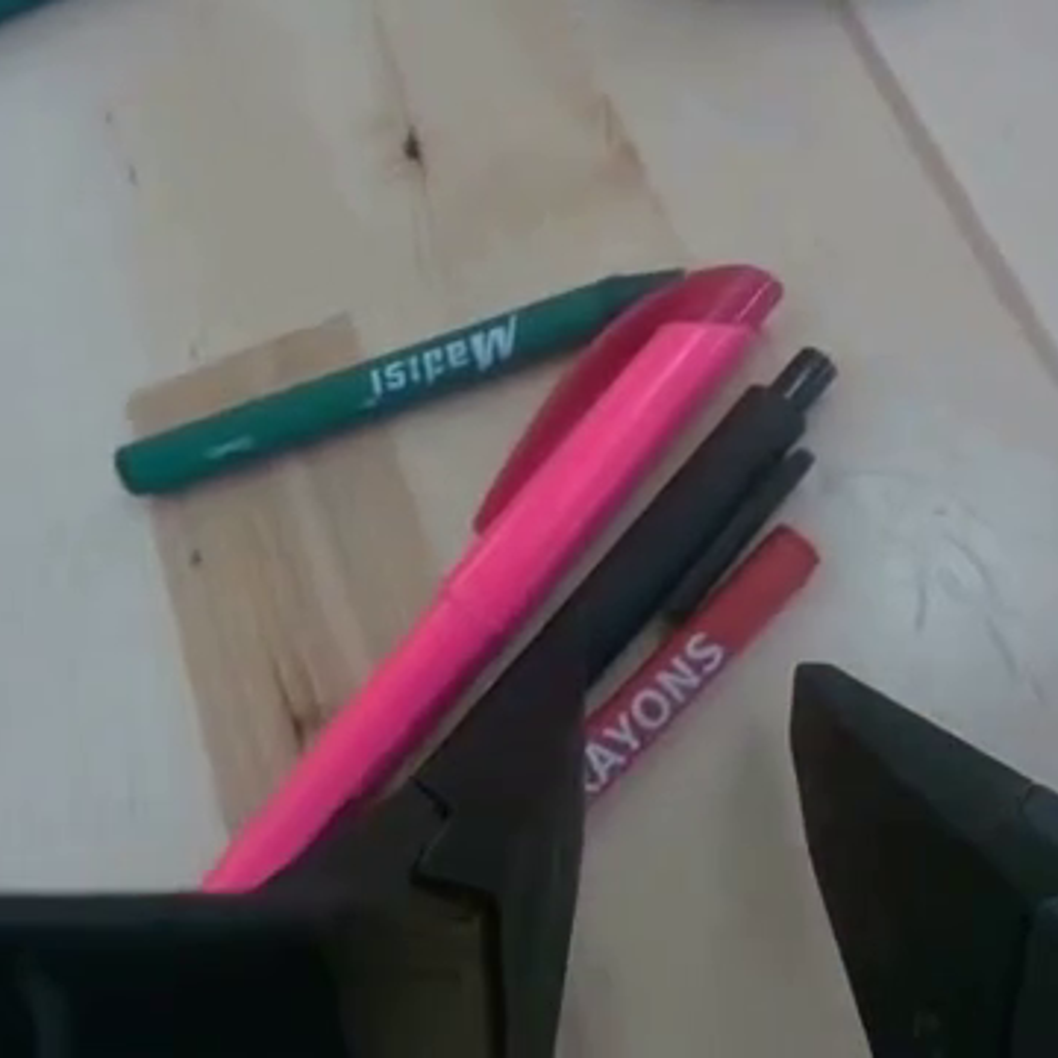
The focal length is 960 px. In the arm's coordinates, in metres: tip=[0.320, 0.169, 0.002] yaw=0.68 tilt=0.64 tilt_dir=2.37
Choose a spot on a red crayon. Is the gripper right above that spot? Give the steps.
Red crayon: at (692, 683)
Where the gripper would land: (691, 708)
Error right in the picture: about 0.000 m
Error up in the picture: about 0.003 m
Picture right, in the arm's axes = (cos(yaw), sin(yaw)) = (cos(0.68), sin(0.68)) = (0.778, 0.629)
Picture up, in the arm's axes = (-sin(yaw), cos(yaw)) = (-0.629, 0.778)
Move = error right * picture right + error up * picture up = 0.000 * (0.778, 0.629) + 0.003 * (-0.629, 0.778) = (-0.002, 0.002) m
Target = tip + move = (0.320, 0.169) + (-0.002, 0.002) = (0.318, 0.171) m
Length of the move = sqrt((-0.002)^2 + 0.002^2) = 0.003 m
Lined up (within 0.02 m)? 0.003 < 0.02, so yes
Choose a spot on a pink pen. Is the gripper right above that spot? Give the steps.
Pink pen: at (509, 559)
Where the gripper would land: (691, 708)
Error right in the picture: about -0.024 m
Error up in the picture: about 0.019 m
Picture right, in the arm's axes = (cos(yaw), sin(yaw)) = (cos(0.68), sin(0.68)) = (0.778, 0.629)
Picture up, in the arm's axes = (-sin(yaw), cos(yaw)) = (-0.629, 0.778)
Move = error right * picture right + error up * picture up = -0.024 * (0.778, 0.629) + 0.019 * (-0.629, 0.778) = (-0.031, 0.000) m
Target = tip + move = (0.320, 0.169) + (-0.031, 0.000) = (0.289, 0.169) m
Length of the move = sqrt((-0.031)^2 + 0.000^2) = 0.031 m
Lined up (within 0.02 m)? 0.031 >= 0.02, so no
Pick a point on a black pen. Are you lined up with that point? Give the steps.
Black pen: at (692, 527)
Where the gripper would land: (691, 708)
Error right in the picture: about 0.000 m
Error up in the picture: about 0.024 m
Picture right, in the arm's axes = (cos(yaw), sin(yaw)) = (cos(0.68), sin(0.68)) = (0.778, 0.629)
Picture up, in the arm's axes = (-sin(yaw), cos(yaw)) = (-0.629, 0.778)
Move = error right * picture right + error up * picture up = 0.000 * (0.778, 0.629) + 0.024 * (-0.629, 0.778) = (-0.015, 0.019) m
Target = tip + move = (0.320, 0.169) + (-0.015, 0.019) = (0.305, 0.188) m
Length of the move = sqrt((-0.015)^2 + 0.019^2) = 0.024 m
Lined up (within 0.02 m)? 0.024 >= 0.02, so no
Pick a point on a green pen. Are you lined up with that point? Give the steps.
Green pen: at (392, 383)
Where the gripper would land: (691, 708)
Error right in the picture: about -0.043 m
Error up in the picture: about 0.047 m
Picture right, in the arm's axes = (cos(yaw), sin(yaw)) = (cos(0.68), sin(0.68)) = (0.778, 0.629)
Picture up, in the arm's axes = (-sin(yaw), cos(yaw)) = (-0.629, 0.778)
Move = error right * picture right + error up * picture up = -0.043 * (0.778, 0.629) + 0.047 * (-0.629, 0.778) = (-0.063, 0.010) m
Target = tip + move = (0.320, 0.169) + (-0.063, 0.010) = (0.257, 0.179) m
Length of the move = sqrt((-0.063)^2 + 0.010^2) = 0.064 m
Lined up (within 0.02 m)? 0.064 >= 0.02, so no
